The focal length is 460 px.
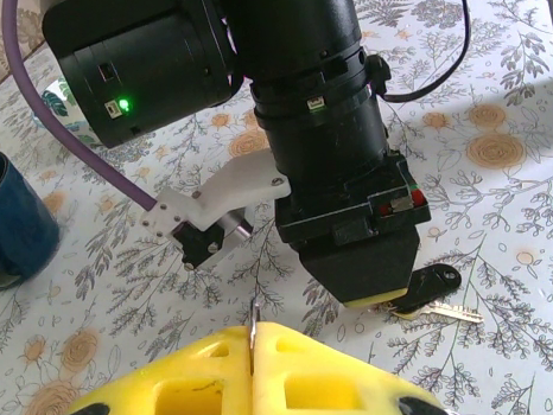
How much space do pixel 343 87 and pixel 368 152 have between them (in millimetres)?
34

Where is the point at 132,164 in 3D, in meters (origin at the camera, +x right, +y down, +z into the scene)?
(-0.143, -0.043, 0.447)

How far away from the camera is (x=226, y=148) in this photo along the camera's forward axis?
429mm

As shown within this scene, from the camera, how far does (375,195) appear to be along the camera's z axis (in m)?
0.20

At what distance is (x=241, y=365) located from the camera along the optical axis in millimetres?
75

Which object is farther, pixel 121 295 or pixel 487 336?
pixel 121 295

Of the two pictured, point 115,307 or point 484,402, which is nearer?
point 484,402

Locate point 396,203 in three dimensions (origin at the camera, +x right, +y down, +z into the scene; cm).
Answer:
(5.2, -0.2, 20.5)

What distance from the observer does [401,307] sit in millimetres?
282

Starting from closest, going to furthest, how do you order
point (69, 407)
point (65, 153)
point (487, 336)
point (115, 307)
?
1. point (487, 336)
2. point (69, 407)
3. point (115, 307)
4. point (65, 153)

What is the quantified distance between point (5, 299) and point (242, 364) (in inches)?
14.42

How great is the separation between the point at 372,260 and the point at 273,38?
0.12m

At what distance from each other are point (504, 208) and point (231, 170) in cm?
19.4

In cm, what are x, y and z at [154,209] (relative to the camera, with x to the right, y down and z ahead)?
(-6.3, 0.1, 23.6)

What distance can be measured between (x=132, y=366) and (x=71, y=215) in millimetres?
177

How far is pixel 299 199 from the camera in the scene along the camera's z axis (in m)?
0.22

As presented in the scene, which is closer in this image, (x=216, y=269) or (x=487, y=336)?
(x=487, y=336)

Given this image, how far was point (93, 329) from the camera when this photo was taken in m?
0.33

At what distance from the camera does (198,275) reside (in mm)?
340

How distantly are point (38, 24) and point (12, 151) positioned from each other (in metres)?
0.33

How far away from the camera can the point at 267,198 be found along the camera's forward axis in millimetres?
227

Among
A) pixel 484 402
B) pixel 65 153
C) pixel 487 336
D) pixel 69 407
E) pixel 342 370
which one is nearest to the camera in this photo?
pixel 342 370

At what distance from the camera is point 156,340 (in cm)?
31.3
